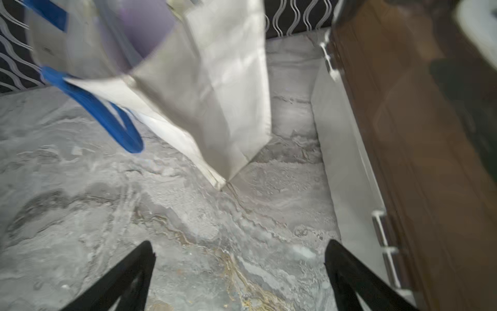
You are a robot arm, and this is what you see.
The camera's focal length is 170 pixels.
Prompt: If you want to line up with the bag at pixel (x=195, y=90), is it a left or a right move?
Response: Left

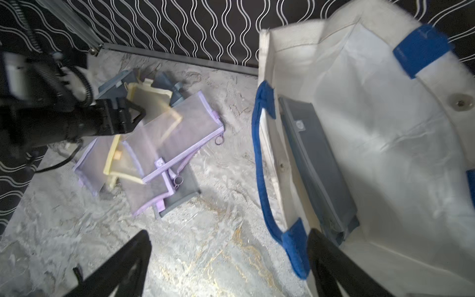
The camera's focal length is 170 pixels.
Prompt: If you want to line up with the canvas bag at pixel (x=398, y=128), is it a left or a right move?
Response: Right

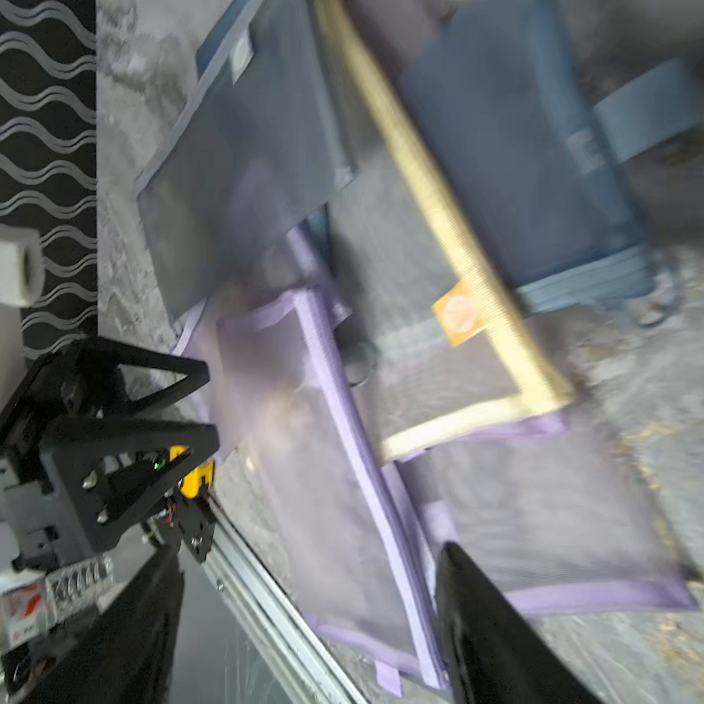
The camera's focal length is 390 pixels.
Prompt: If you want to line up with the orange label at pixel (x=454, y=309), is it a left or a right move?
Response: Right

